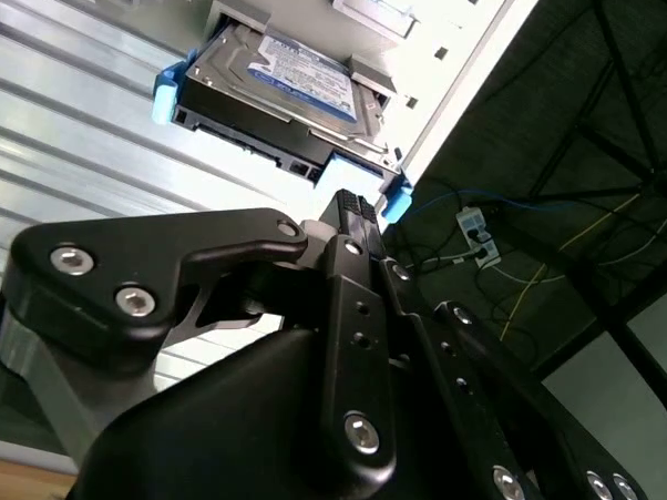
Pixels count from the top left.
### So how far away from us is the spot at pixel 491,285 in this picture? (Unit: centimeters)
153.5

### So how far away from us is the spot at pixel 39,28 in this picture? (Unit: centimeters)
29.9

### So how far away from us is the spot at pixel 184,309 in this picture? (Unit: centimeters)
9.3

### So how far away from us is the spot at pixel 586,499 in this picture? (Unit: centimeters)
8.0

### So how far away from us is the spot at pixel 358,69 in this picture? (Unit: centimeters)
29.1

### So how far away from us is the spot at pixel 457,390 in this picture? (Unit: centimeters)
8.3

